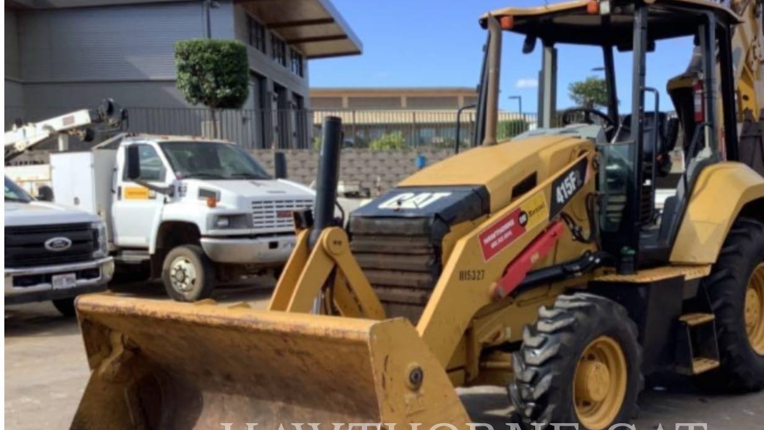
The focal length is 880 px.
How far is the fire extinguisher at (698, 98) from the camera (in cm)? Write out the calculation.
Edges: (698, 79), (700, 123)
True size ~ 32.8 cm
Size in pixels = sqrt((700 - 698)**2 + (123 - 79)**2) = 44 px
Depth = focal length * true size / size in pixels = 880 * 32.8 / 44 = 656.0 cm
